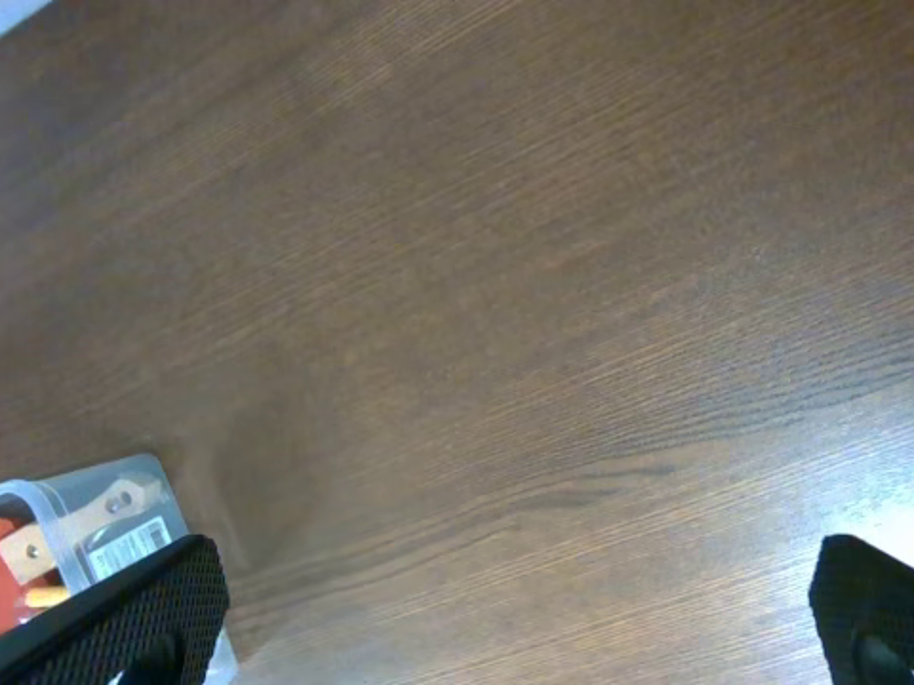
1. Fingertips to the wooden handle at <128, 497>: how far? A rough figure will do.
36 cm
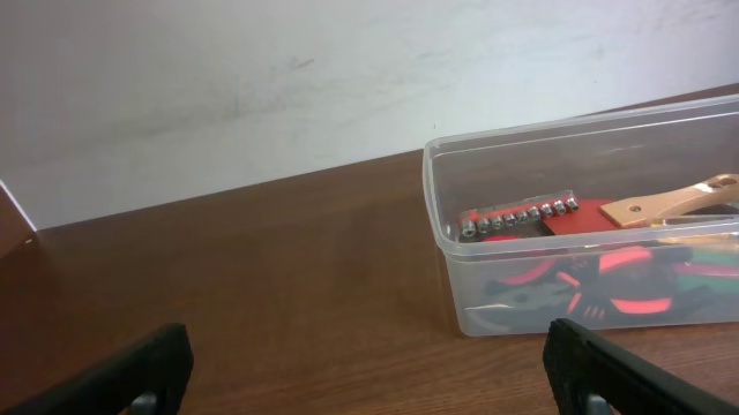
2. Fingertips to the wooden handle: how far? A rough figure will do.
41 cm
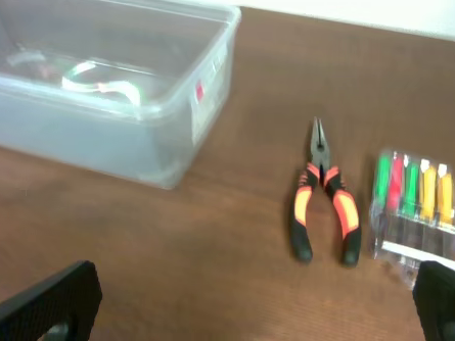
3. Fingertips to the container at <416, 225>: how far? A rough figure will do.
22 cm
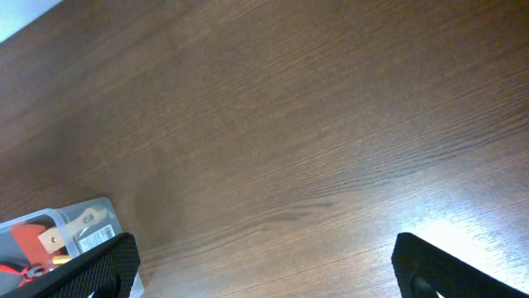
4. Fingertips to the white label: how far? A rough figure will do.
34 cm
